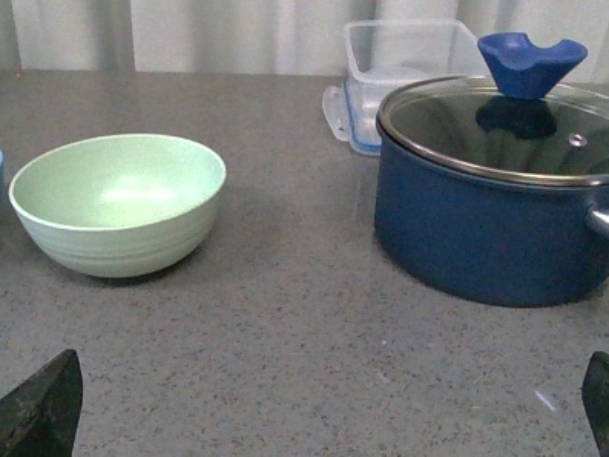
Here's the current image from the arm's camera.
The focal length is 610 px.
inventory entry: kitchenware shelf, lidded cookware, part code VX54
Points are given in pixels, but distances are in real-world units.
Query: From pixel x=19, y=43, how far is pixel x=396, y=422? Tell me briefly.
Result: About 702 millimetres.
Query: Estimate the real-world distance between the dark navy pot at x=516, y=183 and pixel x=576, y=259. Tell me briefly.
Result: 68 millimetres
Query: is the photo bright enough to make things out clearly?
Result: yes, the lighting is even and the main objects are easy to see.
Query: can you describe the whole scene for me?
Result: a pale green bowl sits on the left of a speckled grey-brown surface, and a dark blue pot with a glass lid and a blue knob is on the right. behind the pot there's a clear plastic container, with a whitish curtain-like backdrop at the back. dark gripper fingers poke in at the bottom corners.
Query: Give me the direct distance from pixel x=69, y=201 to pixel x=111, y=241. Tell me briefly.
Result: About 98 millimetres.
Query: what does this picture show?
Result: it shows a light green bowl, a navy pot with a glass lid and a clear plastic container on a speckled surface, seen from a gripper's camera.
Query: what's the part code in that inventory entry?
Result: the part code is VX54.
